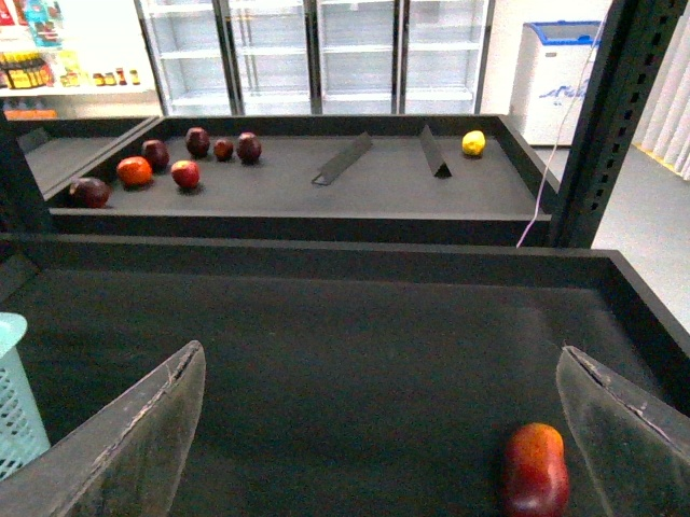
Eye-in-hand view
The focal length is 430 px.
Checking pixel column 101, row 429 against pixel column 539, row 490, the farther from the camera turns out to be pixel column 539, row 490.
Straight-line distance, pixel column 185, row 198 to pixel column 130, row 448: 1.101 m.
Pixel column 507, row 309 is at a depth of 0.728 m.
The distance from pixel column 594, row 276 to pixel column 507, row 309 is 0.182 m.
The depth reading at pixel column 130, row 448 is 0.070 m.
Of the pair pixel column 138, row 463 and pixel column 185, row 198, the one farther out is pixel column 185, row 198.
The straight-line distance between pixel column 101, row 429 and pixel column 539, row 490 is 0.469 m.
